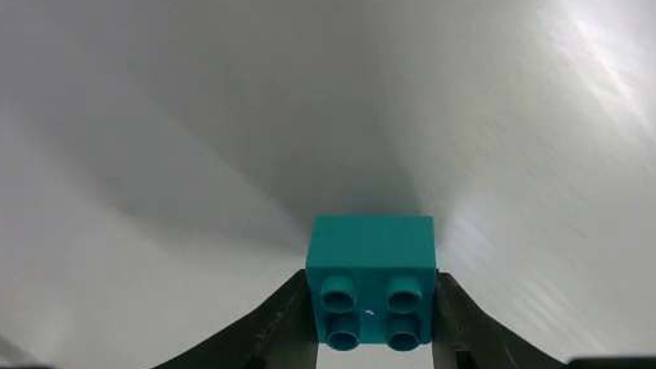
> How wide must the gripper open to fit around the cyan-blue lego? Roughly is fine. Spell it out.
Three centimetres
